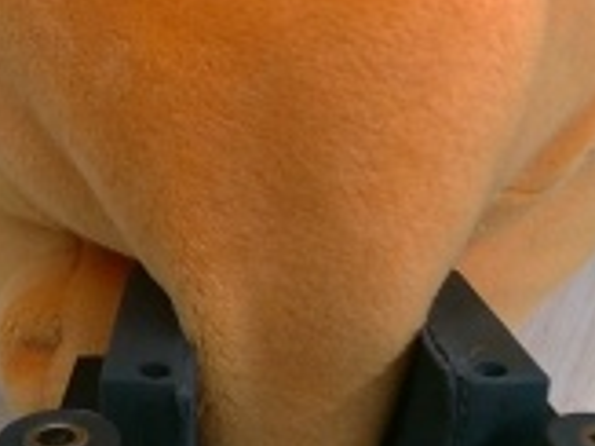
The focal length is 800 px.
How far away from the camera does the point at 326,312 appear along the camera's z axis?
79 millimetres

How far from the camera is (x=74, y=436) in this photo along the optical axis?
2.72 inches

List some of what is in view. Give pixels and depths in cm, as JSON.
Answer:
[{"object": "orange fabric", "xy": [304, 151], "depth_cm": 7.3}]

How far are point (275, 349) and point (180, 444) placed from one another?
0.046 ft

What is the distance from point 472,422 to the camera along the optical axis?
7.5cm

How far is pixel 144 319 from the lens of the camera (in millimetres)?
84

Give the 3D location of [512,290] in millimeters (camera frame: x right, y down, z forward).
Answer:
(31, 10, 118)

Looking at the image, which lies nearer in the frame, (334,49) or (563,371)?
(334,49)

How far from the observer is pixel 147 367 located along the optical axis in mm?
75

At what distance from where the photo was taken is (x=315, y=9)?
6.9 centimetres

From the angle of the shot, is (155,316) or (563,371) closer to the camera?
(155,316)

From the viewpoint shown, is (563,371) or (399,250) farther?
(563,371)

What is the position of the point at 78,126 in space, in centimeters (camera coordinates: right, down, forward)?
(-2.1, -0.9, 7.5)

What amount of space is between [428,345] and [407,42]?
0.03 meters

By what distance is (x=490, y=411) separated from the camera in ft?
0.24

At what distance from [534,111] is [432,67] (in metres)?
0.01

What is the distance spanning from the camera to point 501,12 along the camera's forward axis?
0.277 feet

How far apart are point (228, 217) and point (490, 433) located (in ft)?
0.10
